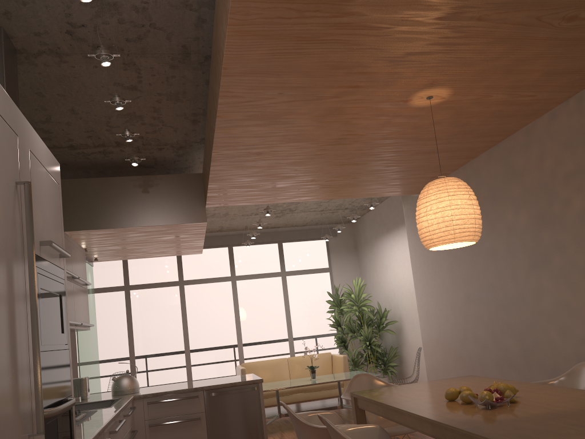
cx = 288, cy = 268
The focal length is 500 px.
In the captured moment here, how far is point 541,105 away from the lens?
379 centimetres

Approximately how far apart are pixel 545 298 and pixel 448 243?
60.3 inches

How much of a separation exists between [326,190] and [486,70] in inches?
100

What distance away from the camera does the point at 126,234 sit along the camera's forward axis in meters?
5.79

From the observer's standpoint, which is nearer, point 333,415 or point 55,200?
point 55,200

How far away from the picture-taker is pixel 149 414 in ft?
15.1

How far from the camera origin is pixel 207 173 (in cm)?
488

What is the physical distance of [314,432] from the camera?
3250mm

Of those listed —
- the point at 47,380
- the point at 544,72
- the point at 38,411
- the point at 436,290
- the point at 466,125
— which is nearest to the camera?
the point at 38,411

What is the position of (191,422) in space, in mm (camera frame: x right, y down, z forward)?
(-897, 1417, 4652)

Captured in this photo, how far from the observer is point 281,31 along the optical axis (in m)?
2.48

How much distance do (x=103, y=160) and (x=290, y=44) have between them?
11.9 ft

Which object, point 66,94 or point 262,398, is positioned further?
point 262,398

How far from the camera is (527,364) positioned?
14.6ft

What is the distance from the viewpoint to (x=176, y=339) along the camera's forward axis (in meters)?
9.69

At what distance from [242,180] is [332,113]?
1.54 m

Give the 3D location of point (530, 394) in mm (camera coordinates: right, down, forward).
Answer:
(1407, 735, 2937)

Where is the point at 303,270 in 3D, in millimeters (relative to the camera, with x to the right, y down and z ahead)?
(304, 32, 10347)

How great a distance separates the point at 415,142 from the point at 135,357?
7088 mm

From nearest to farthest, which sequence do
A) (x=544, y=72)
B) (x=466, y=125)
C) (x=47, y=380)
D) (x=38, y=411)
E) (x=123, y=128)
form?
(x=38, y=411), (x=47, y=380), (x=544, y=72), (x=466, y=125), (x=123, y=128)

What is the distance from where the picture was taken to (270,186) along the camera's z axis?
16.9 ft

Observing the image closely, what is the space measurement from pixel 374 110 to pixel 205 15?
128 cm

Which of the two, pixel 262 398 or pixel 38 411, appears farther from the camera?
pixel 262 398
